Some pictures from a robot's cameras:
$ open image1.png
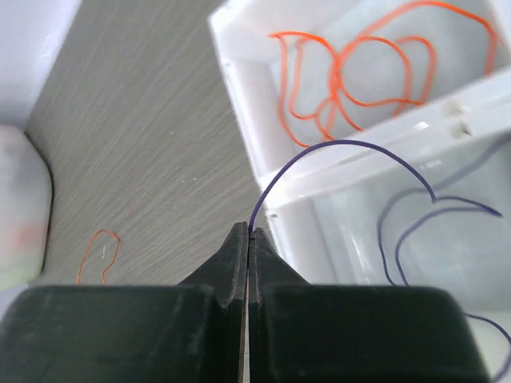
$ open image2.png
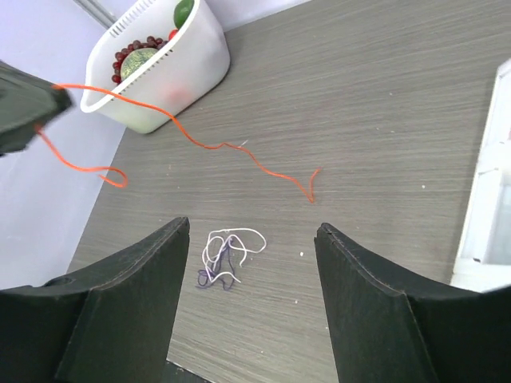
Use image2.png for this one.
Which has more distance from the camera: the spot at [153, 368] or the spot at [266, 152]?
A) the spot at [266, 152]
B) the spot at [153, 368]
A

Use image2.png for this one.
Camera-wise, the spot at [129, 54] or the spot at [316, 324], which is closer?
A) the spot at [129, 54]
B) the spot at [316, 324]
B

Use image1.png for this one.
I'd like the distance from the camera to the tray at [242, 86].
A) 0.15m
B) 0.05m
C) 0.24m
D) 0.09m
C

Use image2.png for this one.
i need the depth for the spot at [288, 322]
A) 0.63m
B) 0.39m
B

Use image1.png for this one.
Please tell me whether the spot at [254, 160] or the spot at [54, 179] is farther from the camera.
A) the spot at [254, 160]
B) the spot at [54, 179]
B

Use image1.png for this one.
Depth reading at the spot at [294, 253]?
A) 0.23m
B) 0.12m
A

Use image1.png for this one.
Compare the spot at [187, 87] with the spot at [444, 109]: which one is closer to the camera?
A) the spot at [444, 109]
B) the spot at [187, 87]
A

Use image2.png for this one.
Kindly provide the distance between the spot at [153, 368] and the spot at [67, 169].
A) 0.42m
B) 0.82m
B

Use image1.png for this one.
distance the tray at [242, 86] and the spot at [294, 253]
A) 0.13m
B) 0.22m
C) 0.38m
A

